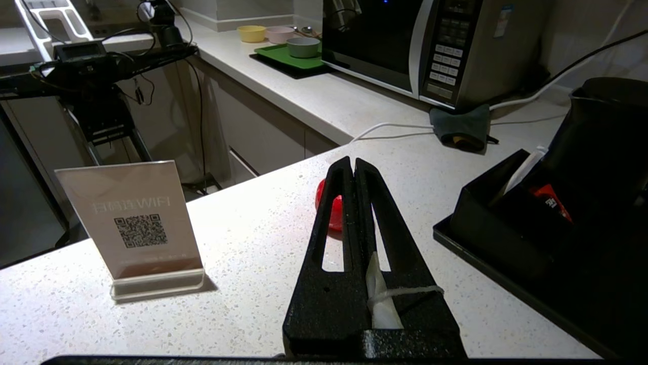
**Question:** Calculate the distance from the QR sign stand at x=134, y=222 to the spot at pixel x=500, y=228. Roughly is fine.
**Answer:** 40 cm

**Question:** please estimate depth for the spot at pixel x=434, y=116
Roughly is fine.
**Answer:** 73 cm

**Question:** How far away from the viewer does the QR sign stand at x=134, y=222 sit? Roughly is fine.
**Answer:** 34 cm

**Question:** Work out how far the spot at pixel x=206, y=303 is from the camera's viewpoint. Roughly is fine.
**Answer:** 37 cm

**Question:** Distance of the spot at pixel x=414, y=126 from the lens? Roughly is fine.
**Answer:** 70 cm

